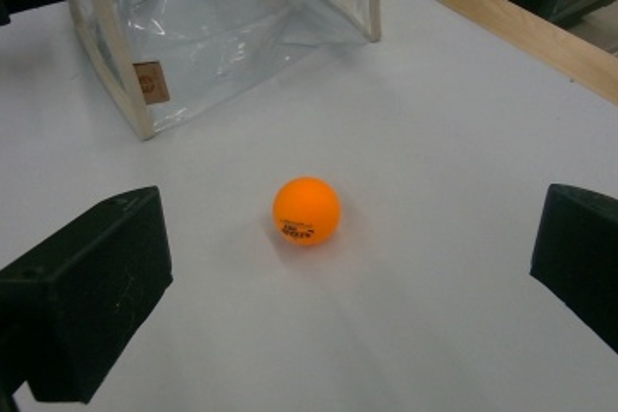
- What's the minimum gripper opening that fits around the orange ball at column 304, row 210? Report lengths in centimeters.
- 3.8 cm
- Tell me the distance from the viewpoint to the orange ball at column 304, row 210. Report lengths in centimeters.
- 20.4 cm
